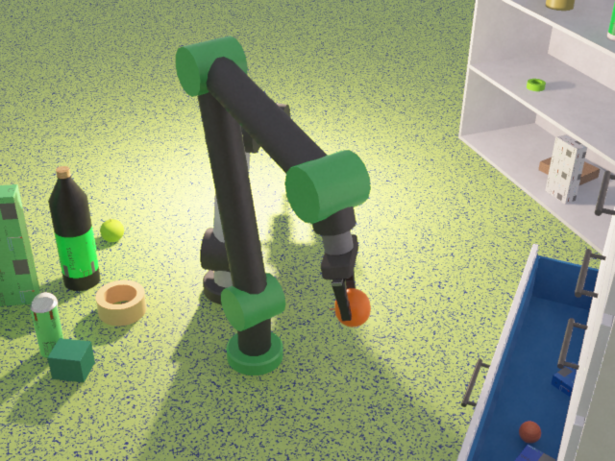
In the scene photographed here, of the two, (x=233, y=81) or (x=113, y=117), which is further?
(x=113, y=117)

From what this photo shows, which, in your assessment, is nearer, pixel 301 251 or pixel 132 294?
pixel 132 294

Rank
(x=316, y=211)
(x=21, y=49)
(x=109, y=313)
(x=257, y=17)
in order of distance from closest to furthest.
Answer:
1. (x=316, y=211)
2. (x=109, y=313)
3. (x=21, y=49)
4. (x=257, y=17)

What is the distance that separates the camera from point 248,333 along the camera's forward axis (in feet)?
5.44

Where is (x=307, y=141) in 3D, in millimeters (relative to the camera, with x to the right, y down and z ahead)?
(1, -142, 1279)

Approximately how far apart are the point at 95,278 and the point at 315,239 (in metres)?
0.58

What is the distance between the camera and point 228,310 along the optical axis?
165.0 cm

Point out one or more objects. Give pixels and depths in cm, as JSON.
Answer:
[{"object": "box", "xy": [71, 360], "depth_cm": 163.8}, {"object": "can", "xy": [46, 324], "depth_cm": 167.4}]

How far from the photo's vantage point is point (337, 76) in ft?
10.12

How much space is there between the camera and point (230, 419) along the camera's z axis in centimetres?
158.8

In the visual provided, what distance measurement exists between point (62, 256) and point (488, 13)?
144.5cm

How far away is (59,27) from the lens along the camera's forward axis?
11.558 ft

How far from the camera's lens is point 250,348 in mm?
1679

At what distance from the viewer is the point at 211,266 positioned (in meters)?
1.85

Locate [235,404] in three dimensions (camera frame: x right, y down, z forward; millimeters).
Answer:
(-145, 354, 1621)

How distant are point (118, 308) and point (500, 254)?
3.195ft

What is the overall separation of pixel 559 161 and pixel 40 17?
97.85 inches

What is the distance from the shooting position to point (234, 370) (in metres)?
1.70
